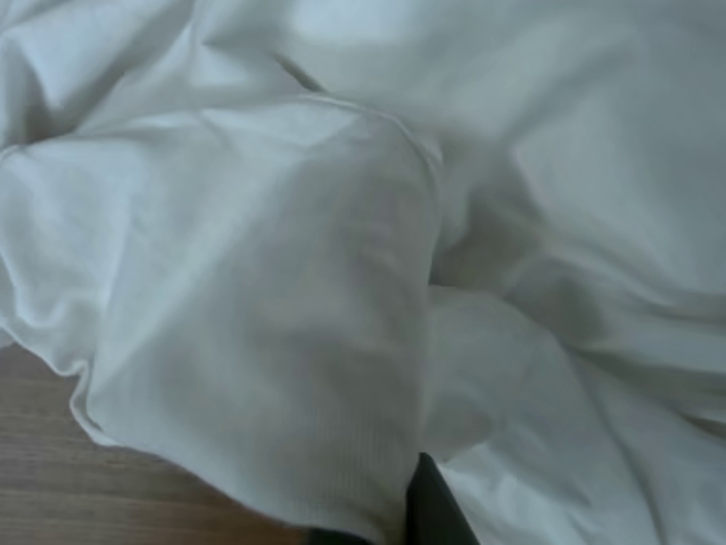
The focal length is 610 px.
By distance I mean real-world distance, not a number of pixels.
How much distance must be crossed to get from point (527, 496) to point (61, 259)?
0.193 metres

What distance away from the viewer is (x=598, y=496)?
0.236 m

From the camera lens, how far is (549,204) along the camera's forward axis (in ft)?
0.684

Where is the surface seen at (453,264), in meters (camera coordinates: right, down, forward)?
(0.032, -0.003, 0.216)

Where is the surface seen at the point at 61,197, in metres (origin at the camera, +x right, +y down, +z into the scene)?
(-0.098, -0.025, 0.204)

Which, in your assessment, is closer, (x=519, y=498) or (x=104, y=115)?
(x=104, y=115)

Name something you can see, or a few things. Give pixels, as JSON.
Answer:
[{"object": "white fabric", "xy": [264, 302]}]

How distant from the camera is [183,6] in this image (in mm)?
190

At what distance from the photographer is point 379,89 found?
0.199 m

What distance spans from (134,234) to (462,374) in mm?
123

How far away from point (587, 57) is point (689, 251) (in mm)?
78

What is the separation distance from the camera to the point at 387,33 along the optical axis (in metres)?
0.192

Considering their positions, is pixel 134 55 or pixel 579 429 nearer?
pixel 134 55

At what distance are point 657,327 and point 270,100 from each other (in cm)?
16.0

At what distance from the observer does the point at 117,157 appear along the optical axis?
0.200 m

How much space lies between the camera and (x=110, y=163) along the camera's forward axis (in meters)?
0.200

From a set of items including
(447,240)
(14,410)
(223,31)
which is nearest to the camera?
(223,31)

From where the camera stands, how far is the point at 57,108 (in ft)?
0.653
